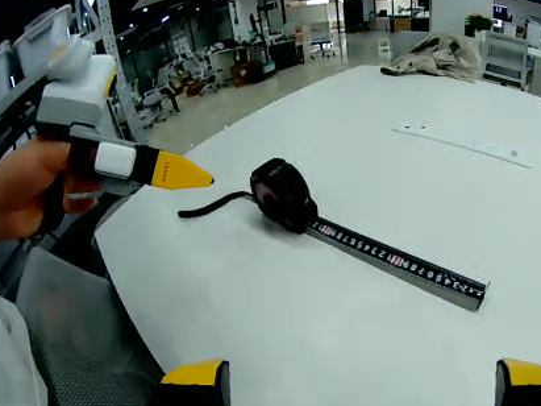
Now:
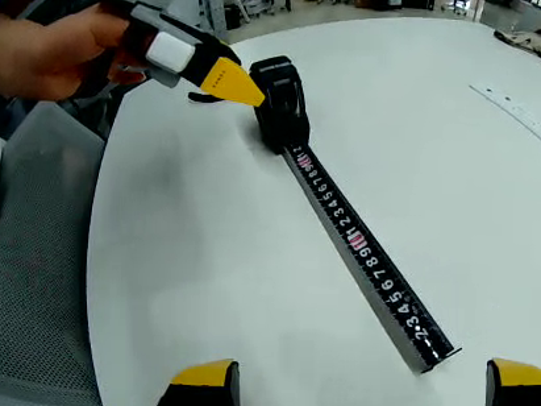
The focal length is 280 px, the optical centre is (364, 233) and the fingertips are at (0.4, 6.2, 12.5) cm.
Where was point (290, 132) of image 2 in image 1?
[302, 214]
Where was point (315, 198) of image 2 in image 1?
[353, 250]
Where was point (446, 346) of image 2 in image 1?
[481, 286]
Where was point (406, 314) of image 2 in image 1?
[450, 283]
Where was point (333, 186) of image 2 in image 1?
[359, 236]
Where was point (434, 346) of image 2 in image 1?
[474, 289]
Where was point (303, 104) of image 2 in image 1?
[308, 194]
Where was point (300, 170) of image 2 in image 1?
[329, 237]
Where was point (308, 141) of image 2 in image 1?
[318, 214]
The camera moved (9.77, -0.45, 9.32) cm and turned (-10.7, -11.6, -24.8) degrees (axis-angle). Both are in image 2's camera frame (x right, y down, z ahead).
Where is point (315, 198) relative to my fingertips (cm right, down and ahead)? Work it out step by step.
In image 1: (353, 250)
Lens distortion: small
Corrected for the turn = (353, 250) rotated by (10.7, 11.6, 24.8) degrees = (414, 205)
Shift in x = 414 - 315 = 99 px
Pixels from centre = 414 - 364 = 50 px
Depth = (focal length * move right - pixels from centre * move ahead) / shift = (280 * 9.77 - 50 * 9.32) / 99 = (2735.6 - 466) / 99 = 2269.6 / 99 = 22.9 cm
Right of the camera = (x - centre x) * depth / focal length = (315 - 364) * 22.9 / 280 = -4.0 cm
Down from the camera = (y - centre y) * depth / focal length = (198 - 233) * 22.9 / 280 = -2.9 cm
From the fingertips = (right, down, depth) - fingertips = (-4.0, -2.9, 22.9) - (0.4, 6.2, 12.5) = (-4.4, -9.1, 10.4) cm
Between the fingers? no
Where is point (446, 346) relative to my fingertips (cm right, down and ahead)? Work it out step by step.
In image 1: (481, 286)
Lens distortion: large, but it mostly cancels out here
Corrected for the turn = (481, 286) rotated by (10.7, 11.6, 24.8) degrees = (522, 297)
Shift in x = 522 - 446 = 76 px
Pixels from centre = 522 - 364 = 158 px
Depth = (focal length * move right - pixels from centre * move ahead) / shift = (280 * 9.77 - 158 * 9.32) / 76 = (2735.6 - 1472.56) / 76 = 1263.04 / 76 = 16.6 cm
Right of the camera ≈ 5.4 cm
Down from the camera ≈ 7.4 cm
From the fingertips = (right, down, depth) - fingertips = (5.4, 7.4, 16.6) - (0.4, 6.2, 12.5) = (5.0, 1.2, 4.1) cm
Between the fingers? no
